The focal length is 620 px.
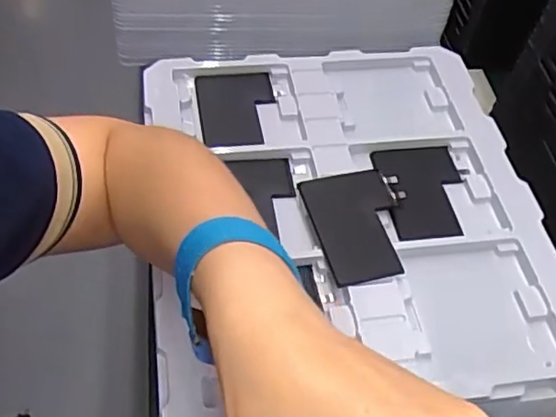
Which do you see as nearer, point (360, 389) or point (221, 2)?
point (360, 389)

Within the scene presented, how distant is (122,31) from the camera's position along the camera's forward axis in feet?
1.92

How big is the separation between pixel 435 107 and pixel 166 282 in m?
0.28

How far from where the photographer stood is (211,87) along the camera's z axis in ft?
1.76

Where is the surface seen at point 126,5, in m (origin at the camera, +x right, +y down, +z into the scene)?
(-0.139, -0.186, 0.567)

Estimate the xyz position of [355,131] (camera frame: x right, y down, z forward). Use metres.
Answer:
(0.062, -0.062, 0.507)

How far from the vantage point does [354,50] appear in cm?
55.6

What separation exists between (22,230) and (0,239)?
12mm

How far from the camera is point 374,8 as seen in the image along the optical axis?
580 millimetres

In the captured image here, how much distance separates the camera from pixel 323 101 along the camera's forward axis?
0.52m

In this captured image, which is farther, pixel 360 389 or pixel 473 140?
pixel 473 140

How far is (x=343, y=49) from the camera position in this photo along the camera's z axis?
1.830ft

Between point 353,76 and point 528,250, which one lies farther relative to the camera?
point 353,76

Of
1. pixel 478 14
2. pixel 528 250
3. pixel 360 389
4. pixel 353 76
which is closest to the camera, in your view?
pixel 360 389

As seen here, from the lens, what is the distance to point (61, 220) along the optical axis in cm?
33.5

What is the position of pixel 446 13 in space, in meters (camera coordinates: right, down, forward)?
(0.162, -0.188, 0.606)

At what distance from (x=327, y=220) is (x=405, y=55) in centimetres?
20.4

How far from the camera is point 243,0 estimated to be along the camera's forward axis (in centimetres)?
56.7

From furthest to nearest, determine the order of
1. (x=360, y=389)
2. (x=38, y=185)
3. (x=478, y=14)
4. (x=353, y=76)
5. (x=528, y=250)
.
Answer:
(x=478, y=14)
(x=353, y=76)
(x=528, y=250)
(x=38, y=185)
(x=360, y=389)

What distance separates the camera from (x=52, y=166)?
0.34 meters

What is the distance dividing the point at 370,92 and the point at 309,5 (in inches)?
4.15

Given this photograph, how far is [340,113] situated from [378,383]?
34.5 centimetres

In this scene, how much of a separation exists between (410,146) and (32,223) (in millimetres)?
300
